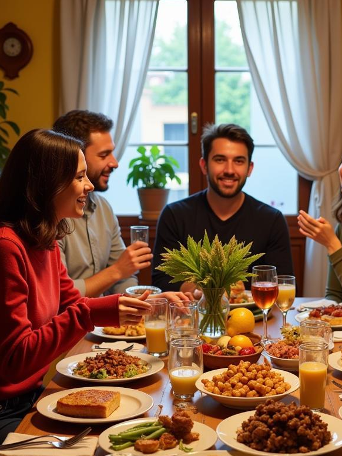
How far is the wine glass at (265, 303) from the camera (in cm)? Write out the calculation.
Edge pixels: (264, 265), (264, 345)
Real size ~ 24.7 cm
Size in pixels = 345 - 265 = 80 px
Focal length ~ 750 px
Depth = focal length * real size / size in pixels = 750 * 24.7 / 80 = 231.6 cm
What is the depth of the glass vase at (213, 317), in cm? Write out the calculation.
Edge pixels: (214, 288), (215, 339)
Real size ~ 15.6 cm
Size in pixels = sqrt((215 - 214)**2 + (339 - 288)**2) = 51 px
Depth = focal length * real size / size in pixels = 750 * 15.6 / 51 = 229.4 cm
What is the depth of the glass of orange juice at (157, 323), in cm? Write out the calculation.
Edge pixels: (155, 297), (155, 356)
Real size ~ 16.9 cm
Size in pixels = 356 - 297 = 59 px
Depth = focal length * real size / size in pixels = 750 * 16.9 / 59 = 214.8 cm
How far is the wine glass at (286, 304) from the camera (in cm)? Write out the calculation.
Edge pixels: (287, 275), (284, 327)
Real size ~ 17.4 cm
Size in pixels = sqrt((287 - 284)**2 + (327 - 275)**2) = 52 px
Depth = focal length * real size / size in pixels = 750 * 17.4 / 52 = 251.0 cm
